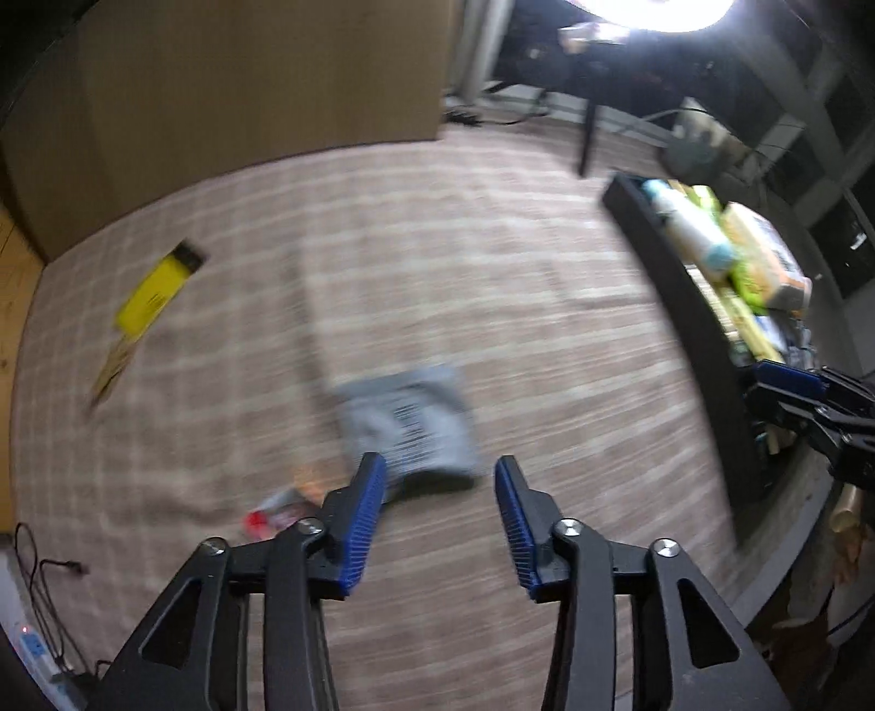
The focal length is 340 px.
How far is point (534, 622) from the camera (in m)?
0.172
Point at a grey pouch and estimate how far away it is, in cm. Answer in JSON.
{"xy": [409, 421], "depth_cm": 20.8}
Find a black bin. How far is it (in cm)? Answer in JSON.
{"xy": [683, 306], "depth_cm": 26.3}
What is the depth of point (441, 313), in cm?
23.8
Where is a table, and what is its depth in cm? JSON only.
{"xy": [492, 246], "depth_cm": 26.9}
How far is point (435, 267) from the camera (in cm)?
25.2
